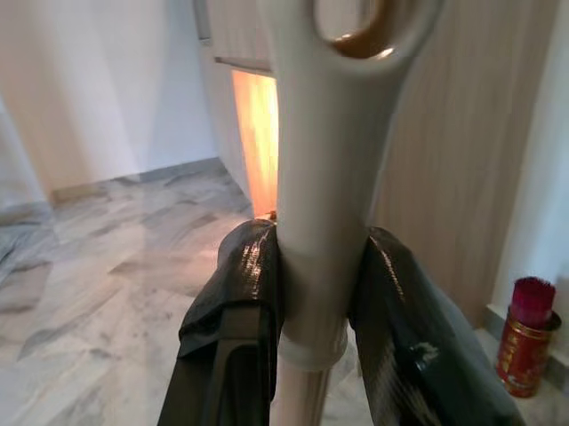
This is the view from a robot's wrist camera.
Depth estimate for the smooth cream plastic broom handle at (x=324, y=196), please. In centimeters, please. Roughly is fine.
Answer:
7
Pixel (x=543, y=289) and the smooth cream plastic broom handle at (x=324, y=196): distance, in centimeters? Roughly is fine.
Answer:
92
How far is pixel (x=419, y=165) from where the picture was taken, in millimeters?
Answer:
773
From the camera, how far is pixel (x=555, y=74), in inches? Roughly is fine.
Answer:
31
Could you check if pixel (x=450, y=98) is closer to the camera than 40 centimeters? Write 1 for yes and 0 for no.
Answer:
0
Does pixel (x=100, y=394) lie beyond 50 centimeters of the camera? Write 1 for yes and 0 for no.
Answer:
1
